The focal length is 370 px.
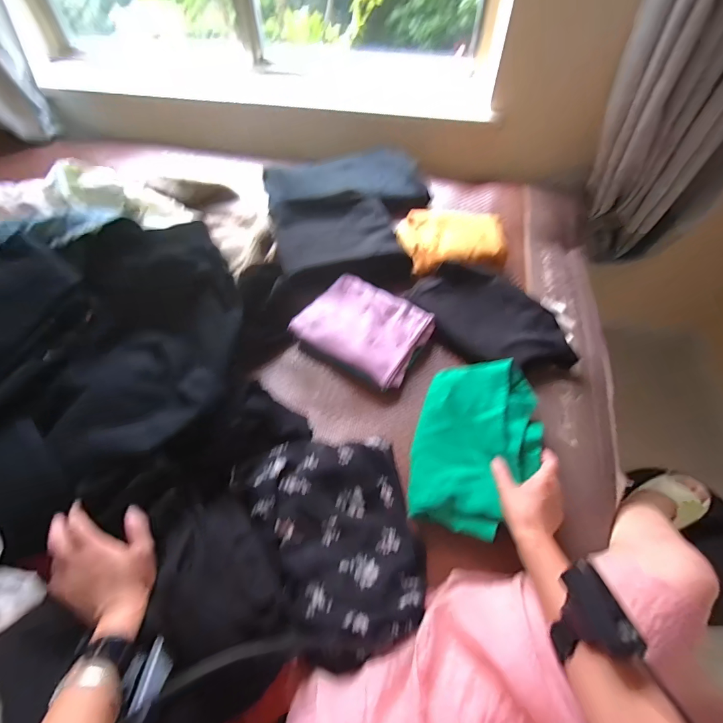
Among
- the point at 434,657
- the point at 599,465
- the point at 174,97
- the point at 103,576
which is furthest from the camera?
the point at 174,97

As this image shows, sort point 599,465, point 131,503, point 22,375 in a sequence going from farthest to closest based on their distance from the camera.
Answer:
point 599,465 → point 22,375 → point 131,503

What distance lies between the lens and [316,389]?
647 millimetres

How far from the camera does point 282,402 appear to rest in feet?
2.052

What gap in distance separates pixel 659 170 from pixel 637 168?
4.3 centimetres

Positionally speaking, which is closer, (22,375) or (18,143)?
(22,375)

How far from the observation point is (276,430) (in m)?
0.569

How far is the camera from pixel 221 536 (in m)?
0.442

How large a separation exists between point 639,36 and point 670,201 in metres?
0.335

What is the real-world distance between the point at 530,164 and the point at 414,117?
0.349 meters

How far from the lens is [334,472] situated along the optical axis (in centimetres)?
51.2

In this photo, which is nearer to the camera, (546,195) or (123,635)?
(123,635)

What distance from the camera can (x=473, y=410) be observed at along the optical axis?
58.0 cm

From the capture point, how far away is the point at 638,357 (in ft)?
3.732

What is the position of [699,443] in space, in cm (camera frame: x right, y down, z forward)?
(99.0, 24.0, 109.1)

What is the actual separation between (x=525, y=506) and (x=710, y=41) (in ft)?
2.699

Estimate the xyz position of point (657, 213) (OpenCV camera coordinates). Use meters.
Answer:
(0.688, -0.343, 0.865)

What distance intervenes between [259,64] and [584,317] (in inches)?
45.47

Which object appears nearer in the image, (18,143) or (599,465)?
(599,465)

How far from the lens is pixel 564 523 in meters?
0.468

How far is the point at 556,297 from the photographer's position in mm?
752

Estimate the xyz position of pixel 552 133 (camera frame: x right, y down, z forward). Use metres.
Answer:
(0.454, -0.541, 0.884)

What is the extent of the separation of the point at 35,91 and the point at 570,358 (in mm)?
1580
